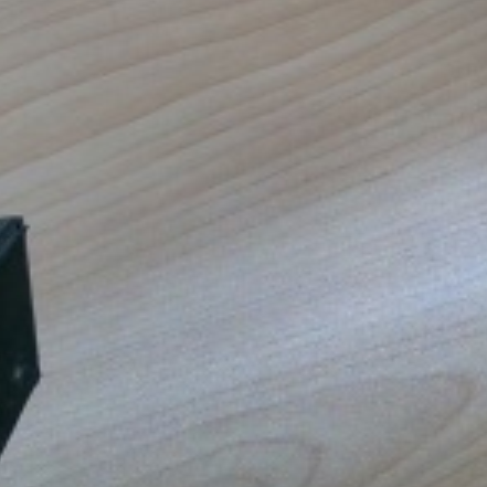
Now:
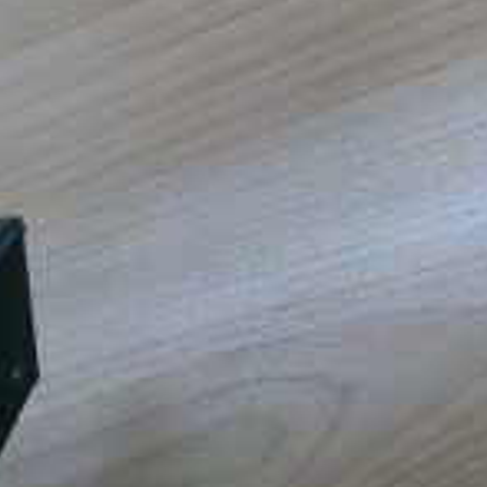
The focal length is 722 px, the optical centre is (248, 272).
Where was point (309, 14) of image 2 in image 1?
[278, 131]
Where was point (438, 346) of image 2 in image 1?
[394, 410]
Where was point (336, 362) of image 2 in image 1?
[308, 426]
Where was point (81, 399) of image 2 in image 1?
[89, 463]
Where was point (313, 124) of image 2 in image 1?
[283, 223]
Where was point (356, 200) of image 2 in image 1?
[321, 287]
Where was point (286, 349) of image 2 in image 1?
[265, 416]
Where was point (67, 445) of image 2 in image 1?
out of view
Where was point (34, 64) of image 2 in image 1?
[45, 175]
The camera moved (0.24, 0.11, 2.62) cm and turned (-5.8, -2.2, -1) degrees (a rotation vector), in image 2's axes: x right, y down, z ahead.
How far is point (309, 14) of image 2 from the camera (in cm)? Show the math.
In image 1: (278, 131)
Lens distortion: small
Without the rotation = (278, 131) rotated by (5.8, 2.2, 1) degrees = (310, 54)
Shift in y = 54 - 14 = 40 px
Pixels from centre = 54 - 272 = -218 px
Depth = (focal length · move down - pixels from centre · move ahead) / shift = (722 · 0.11 - (-218) · 2.62) / 40 = (79.42 - (-571.16)) / 40 = 650.58 / 40 = 16.3 cm
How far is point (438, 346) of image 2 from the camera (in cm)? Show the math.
In image 1: (394, 410)
Lens distortion: small
Without the rotation = (394, 410) rotated by (5.8, 2.2, 1) degrees = (419, 339)
Shift in x = 419 - 438 = -19 px
Pixels from centre = 419 - 248 = 171 px
Depth = (focal length · move right - pixels from centre · move ahead) / shift = (722 · 0.24 - 171 · 2.62) / (-19) = (173.28 - 448.02) / (-19) = -274.74 / (-19) = 14.5 cm
